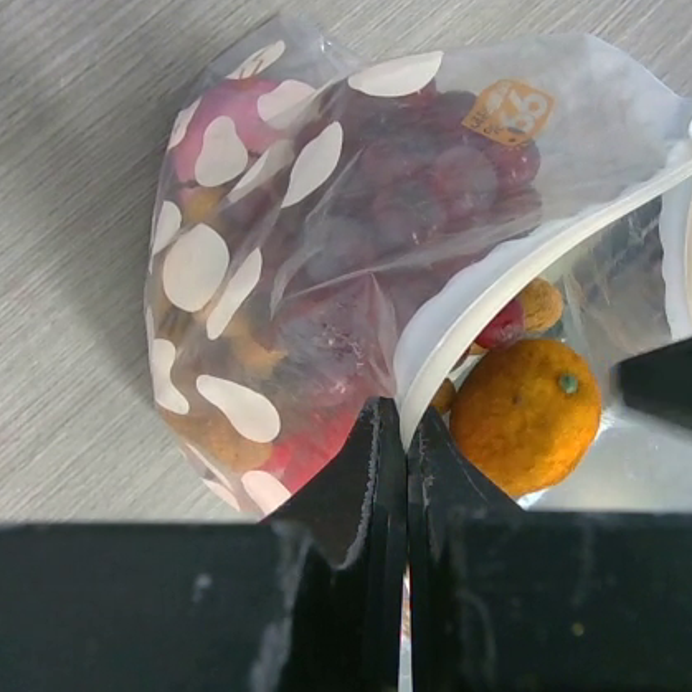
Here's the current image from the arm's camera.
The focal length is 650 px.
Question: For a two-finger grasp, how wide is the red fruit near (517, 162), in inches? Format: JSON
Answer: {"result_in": 0.4}

